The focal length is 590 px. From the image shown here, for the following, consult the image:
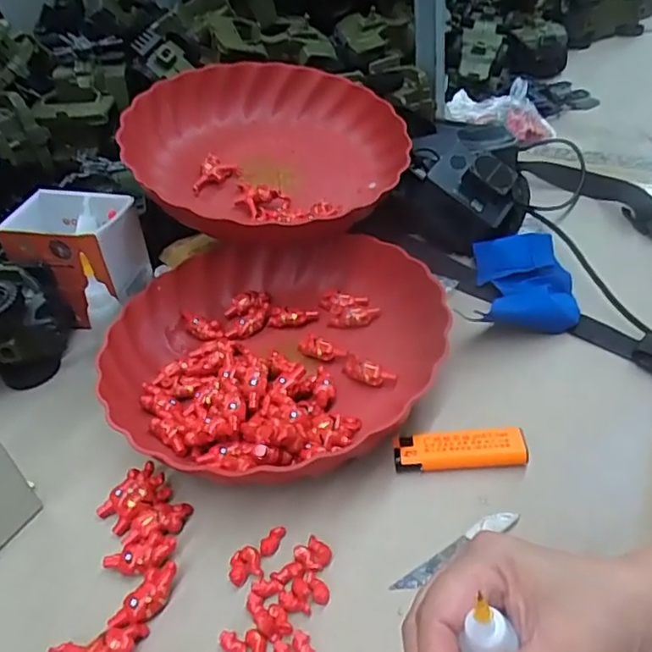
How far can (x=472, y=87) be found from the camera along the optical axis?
86.8cm

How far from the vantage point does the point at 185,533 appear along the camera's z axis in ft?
1.168

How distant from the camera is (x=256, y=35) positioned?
808mm

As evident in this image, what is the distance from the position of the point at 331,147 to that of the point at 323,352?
0.238m

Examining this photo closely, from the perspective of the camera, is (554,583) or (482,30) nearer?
(554,583)

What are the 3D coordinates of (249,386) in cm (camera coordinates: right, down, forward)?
(-5.2, 4.1, 40.4)

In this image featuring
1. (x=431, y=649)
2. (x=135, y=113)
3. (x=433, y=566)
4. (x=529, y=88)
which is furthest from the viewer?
(x=529, y=88)

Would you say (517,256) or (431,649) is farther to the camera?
(517,256)

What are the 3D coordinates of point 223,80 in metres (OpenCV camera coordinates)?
(-0.105, -0.250, 0.603)

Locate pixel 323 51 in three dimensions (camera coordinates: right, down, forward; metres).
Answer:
(-0.004, -0.391, 0.844)

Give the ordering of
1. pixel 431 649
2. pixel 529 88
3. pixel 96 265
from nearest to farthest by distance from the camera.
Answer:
1. pixel 431 649
2. pixel 96 265
3. pixel 529 88

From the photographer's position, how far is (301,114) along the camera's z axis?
2.002 feet

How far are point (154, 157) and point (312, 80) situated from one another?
187 mm

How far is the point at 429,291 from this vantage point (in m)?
0.434

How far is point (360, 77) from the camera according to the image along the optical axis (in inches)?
31.25

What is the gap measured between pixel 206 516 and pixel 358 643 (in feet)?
0.386

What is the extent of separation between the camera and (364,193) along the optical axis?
53.9 centimetres

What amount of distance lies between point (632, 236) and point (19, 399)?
0.559 m

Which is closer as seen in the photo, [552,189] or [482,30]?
[552,189]

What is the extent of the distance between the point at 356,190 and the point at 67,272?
25.8cm

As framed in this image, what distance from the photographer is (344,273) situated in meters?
0.506

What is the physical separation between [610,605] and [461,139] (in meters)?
0.497

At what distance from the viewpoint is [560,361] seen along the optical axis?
43.9cm
